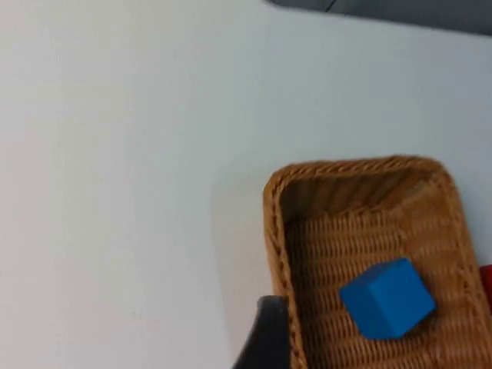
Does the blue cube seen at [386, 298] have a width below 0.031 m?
no
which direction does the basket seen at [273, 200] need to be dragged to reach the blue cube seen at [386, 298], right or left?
right
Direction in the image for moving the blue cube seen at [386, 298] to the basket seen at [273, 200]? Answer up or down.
up
